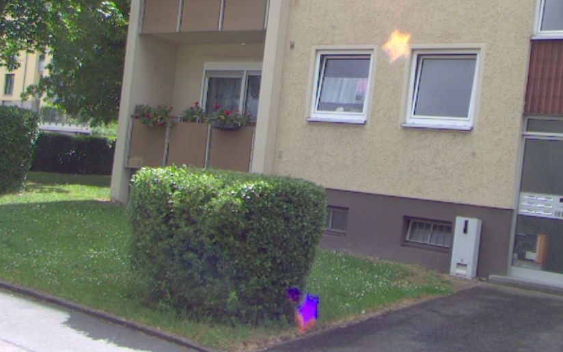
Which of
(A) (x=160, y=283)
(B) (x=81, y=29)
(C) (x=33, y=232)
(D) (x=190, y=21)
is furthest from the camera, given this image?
(B) (x=81, y=29)

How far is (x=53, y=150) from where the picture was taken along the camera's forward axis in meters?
25.5

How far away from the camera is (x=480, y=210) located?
33.6 feet

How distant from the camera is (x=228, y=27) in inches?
519

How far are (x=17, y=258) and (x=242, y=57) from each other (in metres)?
7.97

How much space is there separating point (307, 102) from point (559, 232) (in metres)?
4.89

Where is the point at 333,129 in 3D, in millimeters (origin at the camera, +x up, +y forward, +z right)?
(787, 11869, 934)

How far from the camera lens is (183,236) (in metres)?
5.81

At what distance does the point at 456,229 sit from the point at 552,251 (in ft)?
4.76

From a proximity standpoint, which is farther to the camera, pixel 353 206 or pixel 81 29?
pixel 81 29

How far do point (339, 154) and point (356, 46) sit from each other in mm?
1803

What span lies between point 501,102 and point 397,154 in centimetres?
189

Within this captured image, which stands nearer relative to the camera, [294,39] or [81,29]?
[294,39]

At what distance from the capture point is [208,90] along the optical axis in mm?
15090

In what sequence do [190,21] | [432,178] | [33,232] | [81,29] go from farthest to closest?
[81,29], [190,21], [432,178], [33,232]

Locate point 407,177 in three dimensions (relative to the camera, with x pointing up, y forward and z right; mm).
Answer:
(-21, 10997, 2087)

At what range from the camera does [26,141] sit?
13522mm

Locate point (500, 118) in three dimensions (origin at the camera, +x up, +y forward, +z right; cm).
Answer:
(84, 1010, 335)

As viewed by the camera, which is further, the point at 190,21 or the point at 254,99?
the point at 254,99

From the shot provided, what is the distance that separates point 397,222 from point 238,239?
19.2 ft

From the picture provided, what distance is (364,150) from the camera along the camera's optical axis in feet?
37.7

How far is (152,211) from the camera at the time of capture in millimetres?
6021

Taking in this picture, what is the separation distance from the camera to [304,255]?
19.2 ft
